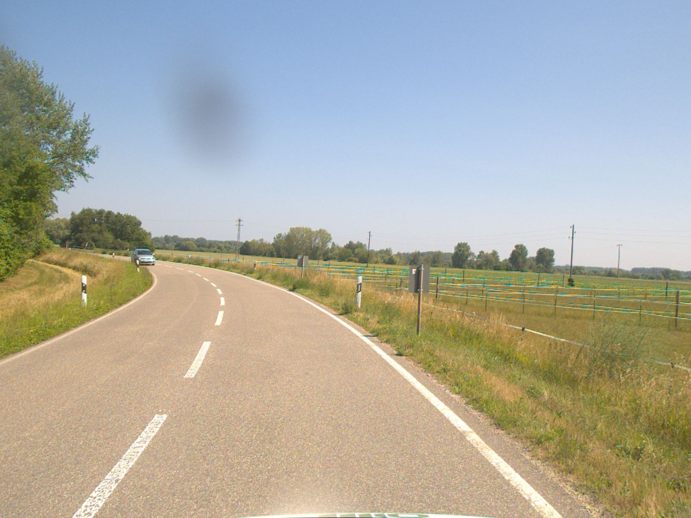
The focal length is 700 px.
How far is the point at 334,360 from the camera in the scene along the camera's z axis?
10366mm

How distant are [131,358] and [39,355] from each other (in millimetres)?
1717

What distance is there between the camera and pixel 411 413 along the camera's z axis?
6835mm

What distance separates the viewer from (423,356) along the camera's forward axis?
34.0 ft

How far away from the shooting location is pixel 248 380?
859cm

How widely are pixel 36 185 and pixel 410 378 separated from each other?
131 feet

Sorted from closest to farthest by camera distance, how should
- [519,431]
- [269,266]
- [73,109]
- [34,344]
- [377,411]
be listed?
[519,431]
[377,411]
[34,344]
[269,266]
[73,109]

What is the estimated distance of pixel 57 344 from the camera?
12128 millimetres

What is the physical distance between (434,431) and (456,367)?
3522 mm

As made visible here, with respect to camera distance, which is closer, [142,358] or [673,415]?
[673,415]

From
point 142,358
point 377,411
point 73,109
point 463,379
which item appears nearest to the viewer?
point 377,411

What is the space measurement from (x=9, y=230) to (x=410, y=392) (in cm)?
3735

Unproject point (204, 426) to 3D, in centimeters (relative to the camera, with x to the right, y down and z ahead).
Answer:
(-131, 147, 644)

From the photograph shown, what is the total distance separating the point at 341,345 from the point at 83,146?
4297cm

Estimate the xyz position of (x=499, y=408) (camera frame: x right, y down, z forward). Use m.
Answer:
(1.55, 1.43, 7.04)

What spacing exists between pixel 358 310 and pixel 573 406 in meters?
11.2

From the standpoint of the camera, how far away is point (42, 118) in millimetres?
47430

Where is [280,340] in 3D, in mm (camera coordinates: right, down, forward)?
(-1160, 1402, 12496)

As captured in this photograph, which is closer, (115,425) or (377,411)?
(115,425)

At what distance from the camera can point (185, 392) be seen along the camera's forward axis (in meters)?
7.89

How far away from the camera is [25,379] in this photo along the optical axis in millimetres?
8806

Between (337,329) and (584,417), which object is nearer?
(584,417)

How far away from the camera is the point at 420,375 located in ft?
29.6
